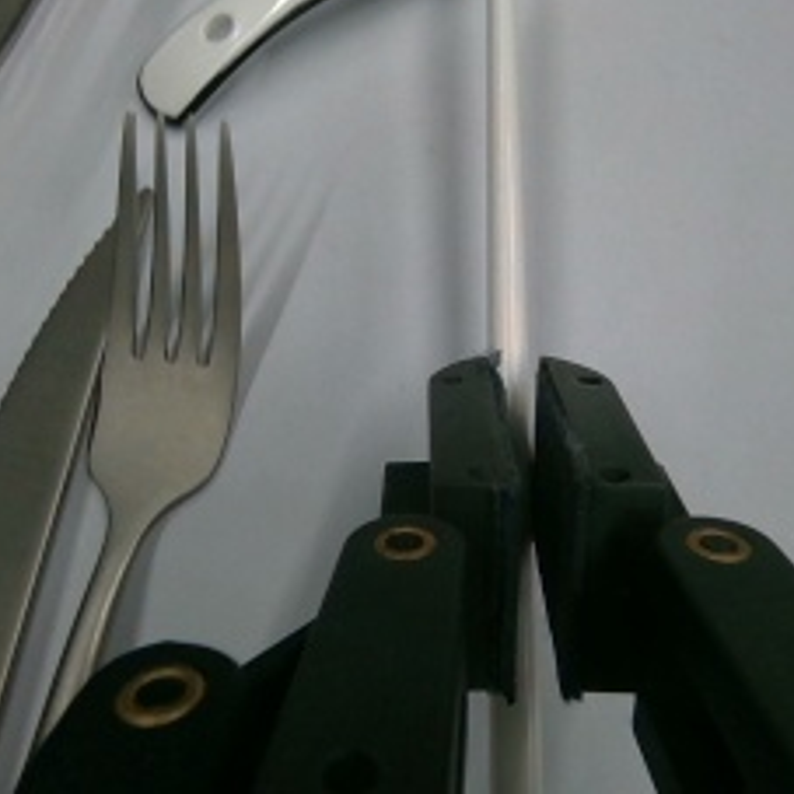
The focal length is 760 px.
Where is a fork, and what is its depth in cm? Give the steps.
Position in the image: (166, 383)
Edges: (96, 426), (225, 443)
Span in pixels = √((225 - 96)² + (443 - 426)²) = 130 px
Actual span ≈ 2.2 cm
Distance = focal length × actual span / span in pixels = 760 × 2.2 / 130 = 12.9 cm
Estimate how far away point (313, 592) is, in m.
0.120
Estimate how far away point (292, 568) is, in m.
0.121
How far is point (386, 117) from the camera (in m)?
0.156
